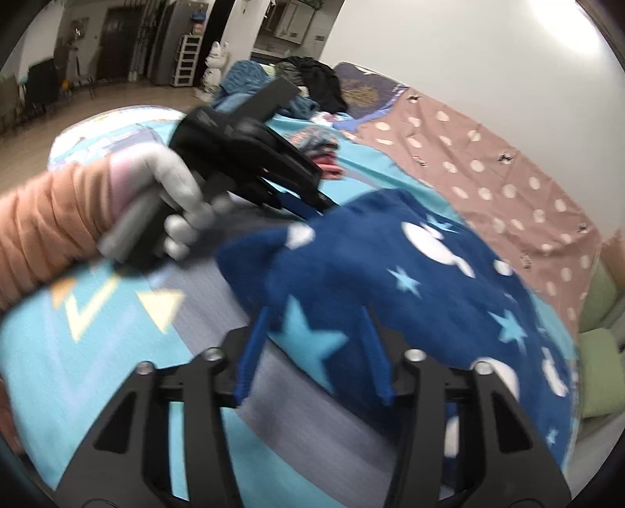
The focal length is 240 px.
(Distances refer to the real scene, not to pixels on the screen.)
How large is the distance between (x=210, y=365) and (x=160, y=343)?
0.089m

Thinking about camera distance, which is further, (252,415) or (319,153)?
(319,153)

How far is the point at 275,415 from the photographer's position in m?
0.119

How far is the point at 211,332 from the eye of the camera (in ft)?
0.479

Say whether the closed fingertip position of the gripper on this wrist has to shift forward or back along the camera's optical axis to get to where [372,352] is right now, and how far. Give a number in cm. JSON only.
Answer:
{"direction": "back", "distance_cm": 3.9}

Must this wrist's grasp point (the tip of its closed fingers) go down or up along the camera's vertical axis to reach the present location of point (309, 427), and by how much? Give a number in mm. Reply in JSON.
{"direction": "down", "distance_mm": 76}

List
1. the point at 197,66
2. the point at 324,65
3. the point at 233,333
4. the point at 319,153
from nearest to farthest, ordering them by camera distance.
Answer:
the point at 233,333 → the point at 319,153 → the point at 324,65 → the point at 197,66

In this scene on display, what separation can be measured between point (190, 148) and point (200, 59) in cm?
440.2

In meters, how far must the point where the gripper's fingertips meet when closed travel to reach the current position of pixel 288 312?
0.026

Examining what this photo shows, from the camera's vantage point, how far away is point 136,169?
0.422 feet

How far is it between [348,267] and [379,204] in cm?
11.2

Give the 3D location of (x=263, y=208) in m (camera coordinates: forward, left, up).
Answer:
(0.271, 0.056, 0.044)

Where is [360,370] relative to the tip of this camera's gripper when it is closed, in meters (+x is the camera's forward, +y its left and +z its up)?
(0.001, -0.028, -0.038)

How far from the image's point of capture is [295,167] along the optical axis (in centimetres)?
17.0

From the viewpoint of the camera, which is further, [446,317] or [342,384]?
[446,317]

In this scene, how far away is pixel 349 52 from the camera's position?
1322 mm

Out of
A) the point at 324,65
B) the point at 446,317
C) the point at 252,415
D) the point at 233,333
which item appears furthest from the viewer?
the point at 324,65

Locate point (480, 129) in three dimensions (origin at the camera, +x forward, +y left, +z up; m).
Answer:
(0.928, -0.891, 0.625)

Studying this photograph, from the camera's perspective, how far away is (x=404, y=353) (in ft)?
0.250

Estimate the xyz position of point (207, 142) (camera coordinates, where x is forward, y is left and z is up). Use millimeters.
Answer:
(143, 72, 72)

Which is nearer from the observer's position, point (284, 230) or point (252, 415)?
point (252, 415)

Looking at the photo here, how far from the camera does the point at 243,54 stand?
7.099 ft

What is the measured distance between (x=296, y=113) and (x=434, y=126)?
716 millimetres

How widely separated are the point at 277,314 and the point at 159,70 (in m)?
4.674

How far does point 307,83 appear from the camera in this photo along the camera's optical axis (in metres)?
1.057

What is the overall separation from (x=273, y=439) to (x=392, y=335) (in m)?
0.097

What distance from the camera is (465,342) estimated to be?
0.145m
